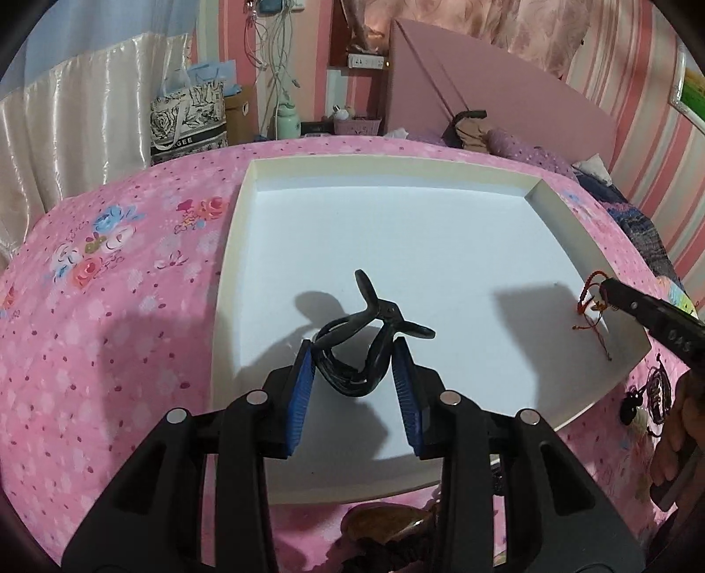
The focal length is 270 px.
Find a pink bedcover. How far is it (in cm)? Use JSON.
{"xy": [145, 233], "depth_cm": 19.0}
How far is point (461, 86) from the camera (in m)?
0.877
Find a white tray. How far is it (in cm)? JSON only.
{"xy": [480, 255], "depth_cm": 20.8}
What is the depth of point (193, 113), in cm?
53.3
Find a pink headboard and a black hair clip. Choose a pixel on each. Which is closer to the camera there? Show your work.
Pink headboard: pixel (441, 72), depth ≈ 82.8 cm
Black hair clip: pixel (353, 382), depth ≈ 10.7 cm
Comparison: 10.7 < 82.8
Answer: black hair clip
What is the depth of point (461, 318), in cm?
16.8
